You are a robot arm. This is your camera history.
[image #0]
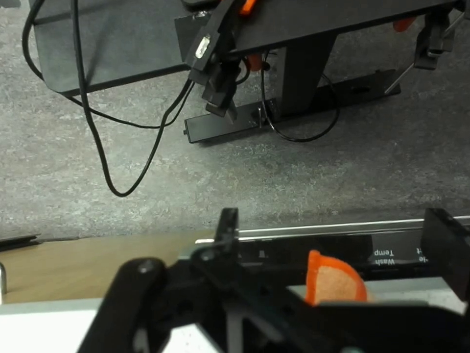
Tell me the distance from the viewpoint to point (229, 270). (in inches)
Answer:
4.2 in.
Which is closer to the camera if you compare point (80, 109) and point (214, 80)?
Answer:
Point (214, 80).
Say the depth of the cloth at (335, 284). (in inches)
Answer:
7.0 in.
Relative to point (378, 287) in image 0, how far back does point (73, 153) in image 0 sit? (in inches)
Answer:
38.5 in.
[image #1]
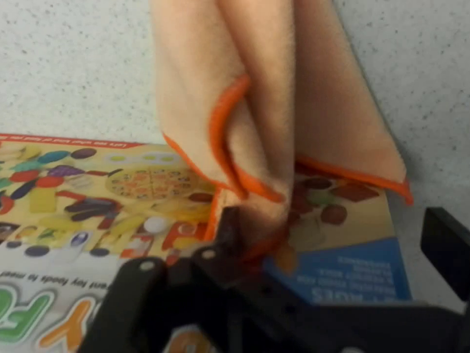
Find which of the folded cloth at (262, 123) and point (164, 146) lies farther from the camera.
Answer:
Point (164, 146).
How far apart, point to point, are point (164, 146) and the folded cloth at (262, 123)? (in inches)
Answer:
4.4 in.
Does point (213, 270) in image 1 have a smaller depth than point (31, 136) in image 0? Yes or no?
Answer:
Yes.
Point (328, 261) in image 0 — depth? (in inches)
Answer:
7.4 in.
